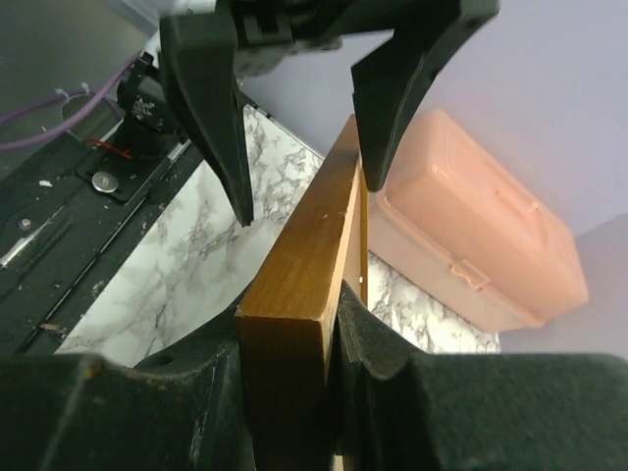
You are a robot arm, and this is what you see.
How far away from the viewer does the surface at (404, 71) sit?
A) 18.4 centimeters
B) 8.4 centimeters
A)

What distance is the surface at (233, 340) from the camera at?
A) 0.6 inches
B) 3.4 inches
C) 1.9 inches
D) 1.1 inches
B)

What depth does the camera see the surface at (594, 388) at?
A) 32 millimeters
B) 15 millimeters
A)

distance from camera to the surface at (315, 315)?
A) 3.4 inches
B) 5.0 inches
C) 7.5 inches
A)

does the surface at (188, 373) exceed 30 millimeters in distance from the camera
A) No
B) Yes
B)

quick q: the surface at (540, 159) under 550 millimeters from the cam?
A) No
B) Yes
A)

